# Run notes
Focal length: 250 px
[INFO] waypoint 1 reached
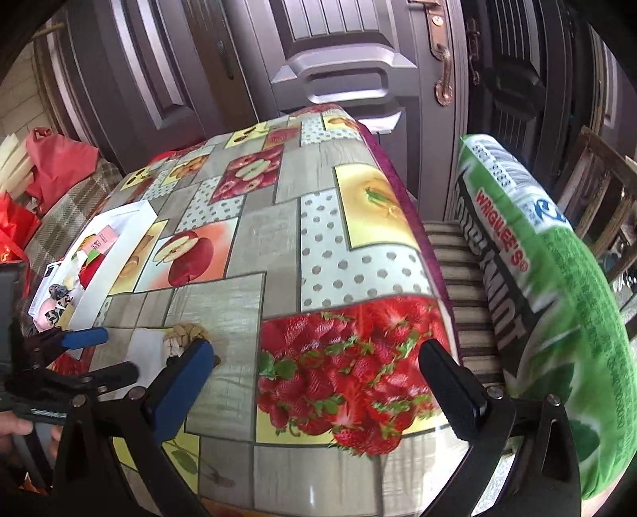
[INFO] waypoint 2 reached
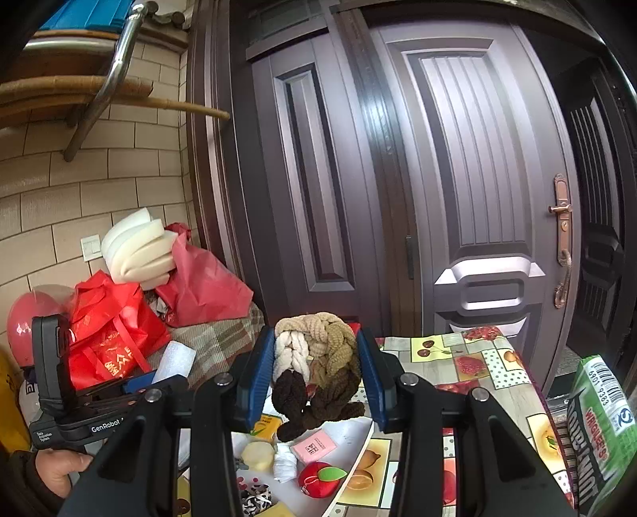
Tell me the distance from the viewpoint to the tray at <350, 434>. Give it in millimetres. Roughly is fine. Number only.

414

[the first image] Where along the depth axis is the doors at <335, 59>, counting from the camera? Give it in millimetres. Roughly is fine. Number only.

604

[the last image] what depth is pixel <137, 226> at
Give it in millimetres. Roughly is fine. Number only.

628

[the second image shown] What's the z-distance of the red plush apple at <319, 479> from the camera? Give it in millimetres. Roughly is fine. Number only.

280

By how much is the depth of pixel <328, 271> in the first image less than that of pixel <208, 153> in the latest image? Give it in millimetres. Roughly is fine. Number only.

663

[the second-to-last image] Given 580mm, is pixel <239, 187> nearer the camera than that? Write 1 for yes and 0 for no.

1

